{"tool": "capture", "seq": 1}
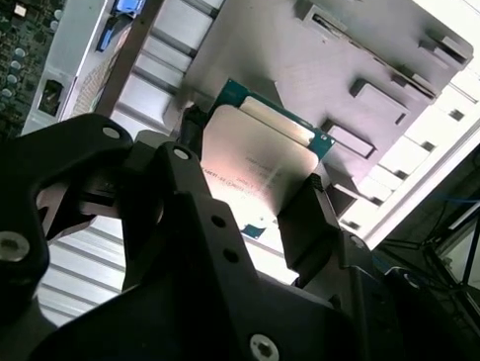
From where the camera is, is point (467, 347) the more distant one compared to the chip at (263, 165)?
no

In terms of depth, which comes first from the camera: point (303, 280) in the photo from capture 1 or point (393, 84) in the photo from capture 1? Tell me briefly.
Looks like point (303, 280) in the photo from capture 1.

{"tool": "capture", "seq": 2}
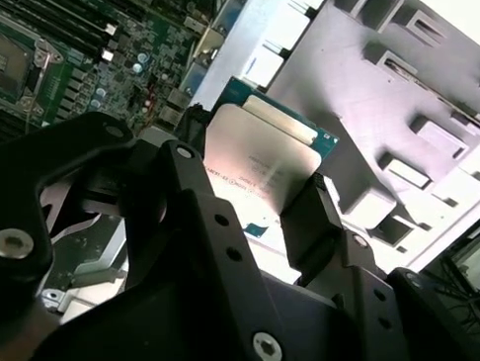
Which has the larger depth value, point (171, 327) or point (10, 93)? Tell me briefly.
It's point (10, 93).

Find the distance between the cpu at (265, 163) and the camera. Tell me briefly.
153 mm.

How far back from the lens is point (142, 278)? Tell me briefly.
Roughly 97 mm.

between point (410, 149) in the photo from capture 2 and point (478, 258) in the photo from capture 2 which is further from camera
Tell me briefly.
It would be point (478, 258) in the photo from capture 2.

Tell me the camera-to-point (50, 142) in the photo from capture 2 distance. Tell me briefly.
Looks like 93 mm.

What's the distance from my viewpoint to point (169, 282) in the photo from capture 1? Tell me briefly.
Estimated at 78 mm.

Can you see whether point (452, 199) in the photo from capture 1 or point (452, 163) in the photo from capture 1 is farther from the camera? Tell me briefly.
Farther: point (452, 199) in the photo from capture 1

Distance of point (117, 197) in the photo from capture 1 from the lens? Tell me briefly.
Looks like 110 mm.

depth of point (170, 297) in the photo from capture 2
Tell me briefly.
The camera is 75 mm from point (170, 297) in the photo from capture 2.

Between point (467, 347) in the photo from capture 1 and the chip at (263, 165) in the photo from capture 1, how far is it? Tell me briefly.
Just about 86 mm.

